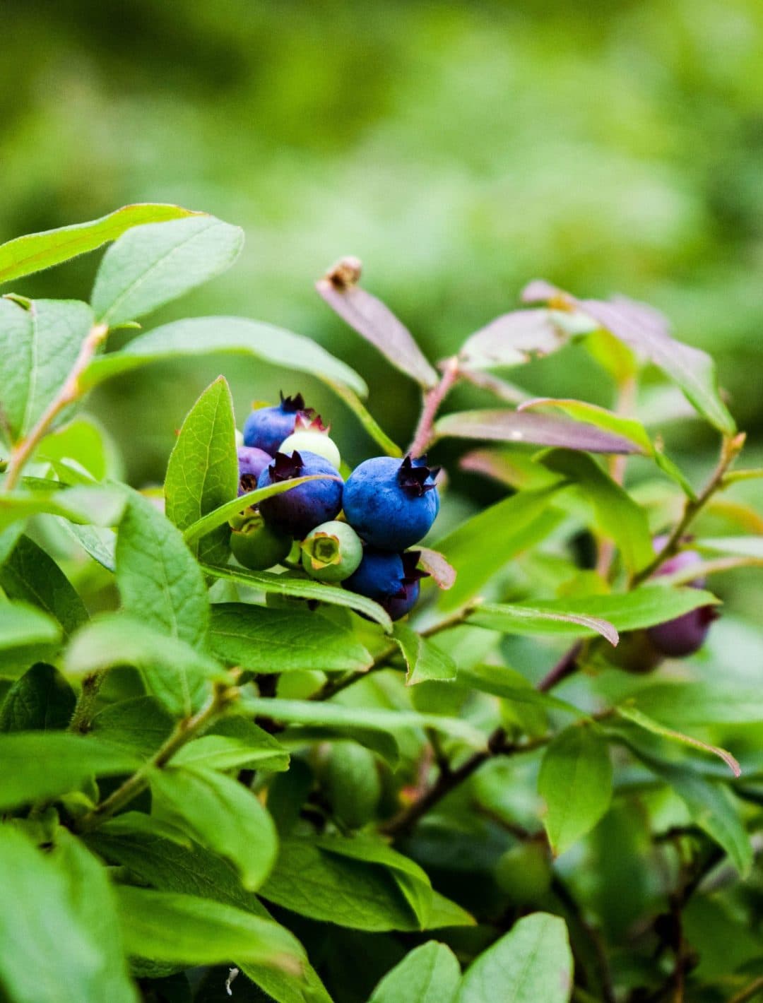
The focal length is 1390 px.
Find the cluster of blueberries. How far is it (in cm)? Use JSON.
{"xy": [319, 506], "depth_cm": 13.1}
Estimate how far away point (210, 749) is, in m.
0.116
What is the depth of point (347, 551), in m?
0.130
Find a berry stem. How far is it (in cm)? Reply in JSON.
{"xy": [433, 407], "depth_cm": 15.6}
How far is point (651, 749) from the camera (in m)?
0.163
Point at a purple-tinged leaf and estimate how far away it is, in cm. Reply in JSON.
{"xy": [650, 344], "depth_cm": 16.2}
